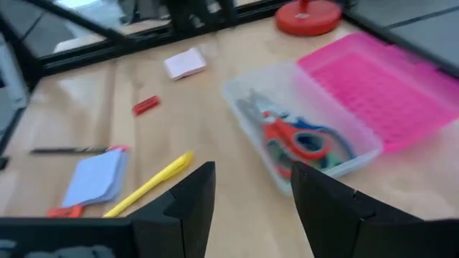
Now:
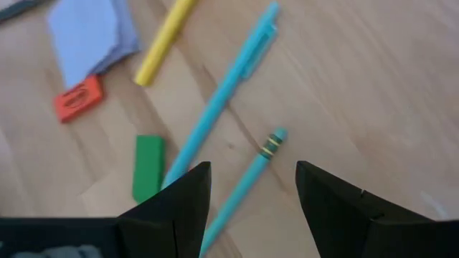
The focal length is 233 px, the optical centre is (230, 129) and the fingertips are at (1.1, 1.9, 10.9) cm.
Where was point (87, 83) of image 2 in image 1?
[74, 209]
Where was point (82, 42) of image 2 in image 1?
[86, 185]
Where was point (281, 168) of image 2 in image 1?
out of view
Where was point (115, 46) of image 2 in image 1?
[102, 194]
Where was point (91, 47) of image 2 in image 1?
[89, 189]
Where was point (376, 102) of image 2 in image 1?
out of view
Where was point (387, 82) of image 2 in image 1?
out of view
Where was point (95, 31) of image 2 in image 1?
[97, 181]
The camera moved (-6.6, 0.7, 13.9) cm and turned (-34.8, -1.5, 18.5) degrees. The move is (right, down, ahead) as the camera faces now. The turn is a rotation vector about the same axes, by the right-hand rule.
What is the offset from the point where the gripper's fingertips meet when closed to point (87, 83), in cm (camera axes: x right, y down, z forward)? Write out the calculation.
Same point in image 1: (74, 209)
Lens distortion: small, but the parallax is too slight for a reliable depth
Depth ≈ 17.7 cm
Right of the camera = (x - centre x) * depth / focal length = (87 - 230) * 17.7 / 233 = -10.9 cm
Down from the camera = (y - centre y) * depth / focal length = (83 - 129) * 17.7 / 233 = -3.5 cm
Offset = (right, down, depth) - fingertips = (-10.9, -3.5, 17.7) - (1.1, 1.9, 10.9) = (-12.0, -5.4, 6.8) cm
If I closed now, would that point be between the fingertips? no
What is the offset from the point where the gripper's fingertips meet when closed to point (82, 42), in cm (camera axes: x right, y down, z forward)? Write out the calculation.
Same point in image 1: (86, 185)
Lens distortion: small
Without the rotation = (86, 185) rotated by (34.8, 1.5, -18.5) degrees = (98, 84)
Parallax in y = 84 - 42 = 42 px
Pixels from centre = 84 - 129 = -45 px
Depth = (focal length * move down - pixels from centre * move ahead) / parallax = (233 * 0.7 - (-45) * 13.9) / 42 = (163.1 - (-625.5)) / 42 = 788.6 / 42 = 18.8 cm
Right of the camera ≈ -12.2 cm
Down from the camera ≈ -7.1 cm
Offset = (right, down, depth) - fingertips = (-12.2, -7.1, 18.8) - (1.1, 1.9, 10.9) = (-13.3, -9.0, 7.9) cm
If I closed now, would that point be between the fingertips? no
